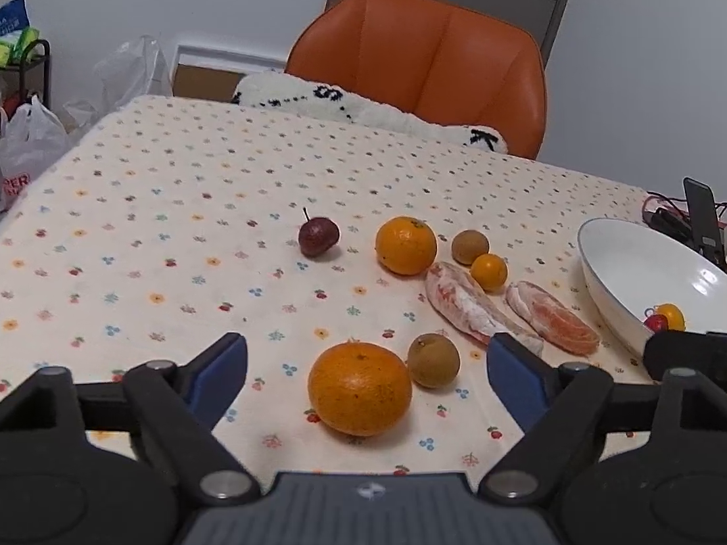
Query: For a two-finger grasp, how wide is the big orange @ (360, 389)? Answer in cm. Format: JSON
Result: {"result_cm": 4.4}
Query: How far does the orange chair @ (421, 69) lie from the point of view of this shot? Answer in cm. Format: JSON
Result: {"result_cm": 89.4}
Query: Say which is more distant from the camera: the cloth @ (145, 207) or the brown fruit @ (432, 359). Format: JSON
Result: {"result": "cloth"}
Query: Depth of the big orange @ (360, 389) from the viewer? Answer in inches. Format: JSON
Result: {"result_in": 7.3}
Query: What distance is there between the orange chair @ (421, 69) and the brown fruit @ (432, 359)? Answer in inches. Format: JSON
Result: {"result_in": 29.8}
